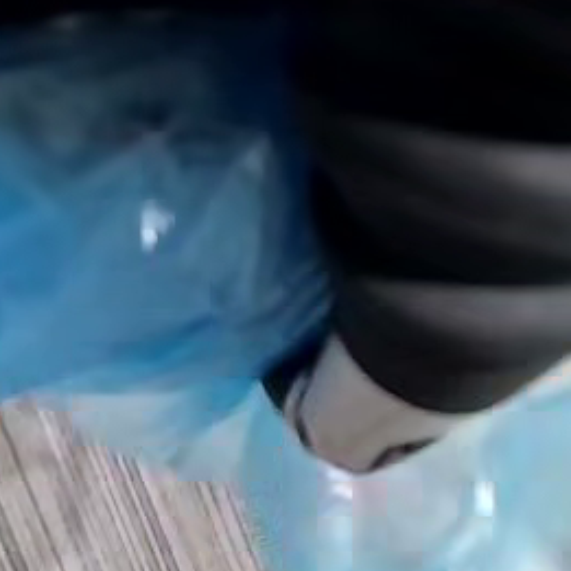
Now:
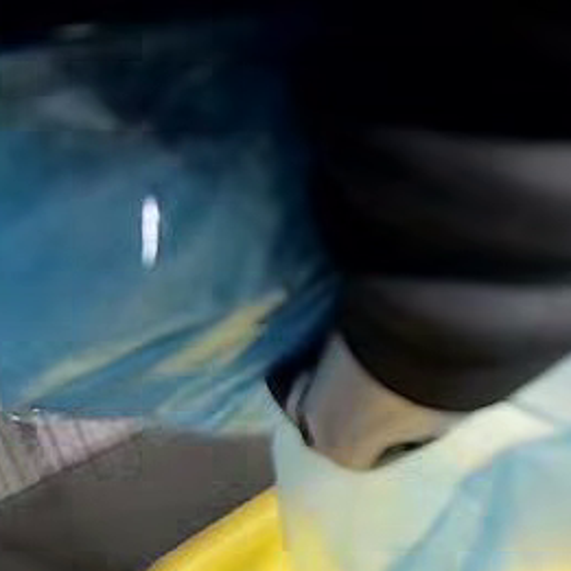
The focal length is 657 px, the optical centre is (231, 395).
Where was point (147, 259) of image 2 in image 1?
moved
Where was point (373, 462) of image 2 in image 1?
on the gripper
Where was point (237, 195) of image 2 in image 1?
moved
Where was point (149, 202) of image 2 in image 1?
moved
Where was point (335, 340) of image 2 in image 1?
on the gripper
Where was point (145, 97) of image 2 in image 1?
moved
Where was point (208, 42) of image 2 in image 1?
on the gripper
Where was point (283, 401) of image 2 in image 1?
on the gripper
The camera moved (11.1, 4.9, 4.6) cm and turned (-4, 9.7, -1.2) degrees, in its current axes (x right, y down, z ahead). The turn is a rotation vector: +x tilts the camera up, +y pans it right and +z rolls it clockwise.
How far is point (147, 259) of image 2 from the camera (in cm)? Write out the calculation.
Match in image 1: it moved, so can't triangulate
Depth ≈ 7.7 cm
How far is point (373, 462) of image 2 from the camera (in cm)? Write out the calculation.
Match in image 1: it moves with the camera, so can't triangulate
Depth ≈ 9.8 cm
